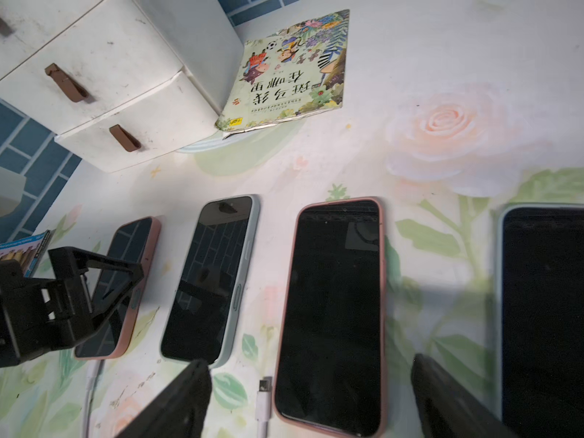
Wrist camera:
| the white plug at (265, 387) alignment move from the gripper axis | 29 millimeters left; 88 millimeters down. |
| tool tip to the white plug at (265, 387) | 105 millimeters. |
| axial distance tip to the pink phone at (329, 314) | 68 millimeters. |
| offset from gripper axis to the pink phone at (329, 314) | 17 millimeters right; 41 millimeters down. |
